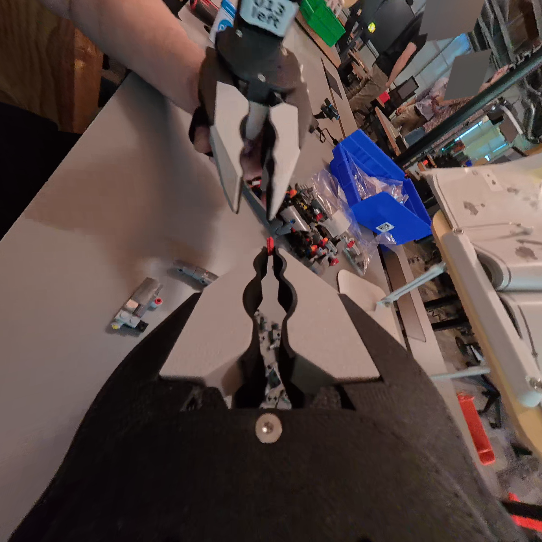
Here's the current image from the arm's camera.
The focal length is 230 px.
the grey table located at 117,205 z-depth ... 8.7 in
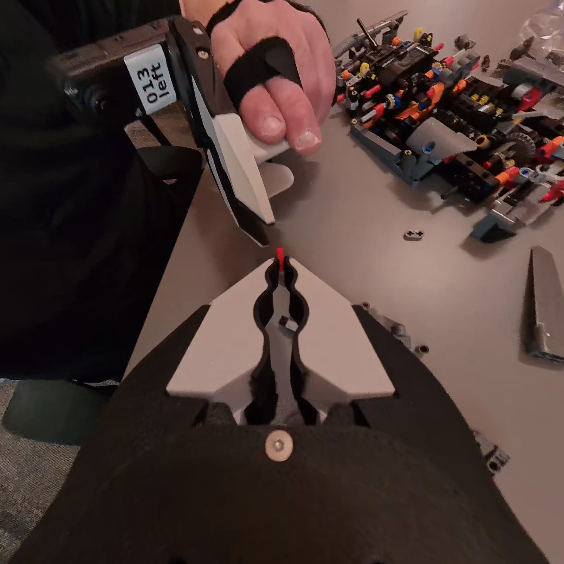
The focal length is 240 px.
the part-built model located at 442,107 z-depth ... 8.4 in
